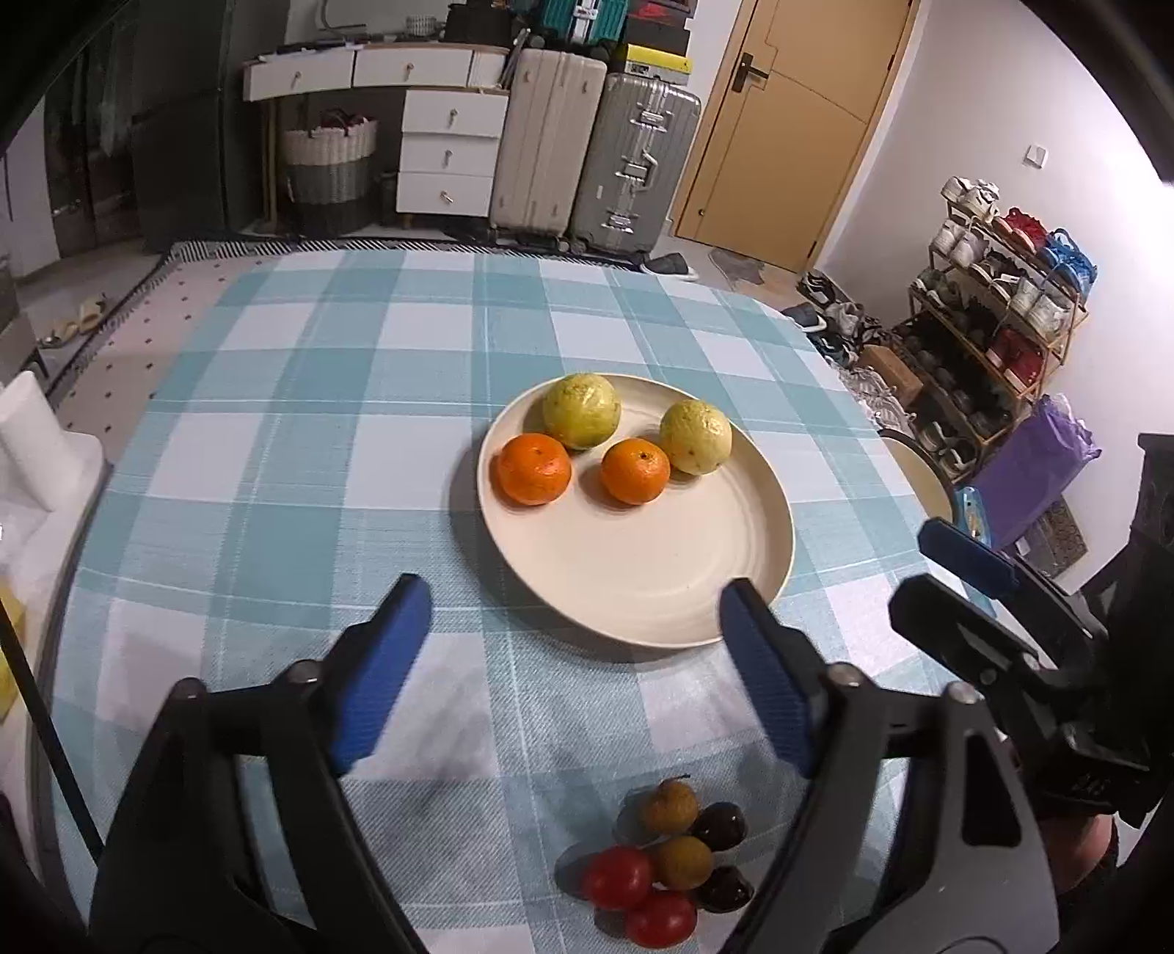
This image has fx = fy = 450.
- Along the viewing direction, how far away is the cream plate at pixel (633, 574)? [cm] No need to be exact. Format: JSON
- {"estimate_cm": 28}
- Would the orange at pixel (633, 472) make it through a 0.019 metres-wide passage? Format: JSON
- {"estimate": false}
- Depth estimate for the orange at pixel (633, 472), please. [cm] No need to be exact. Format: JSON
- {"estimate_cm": 29}
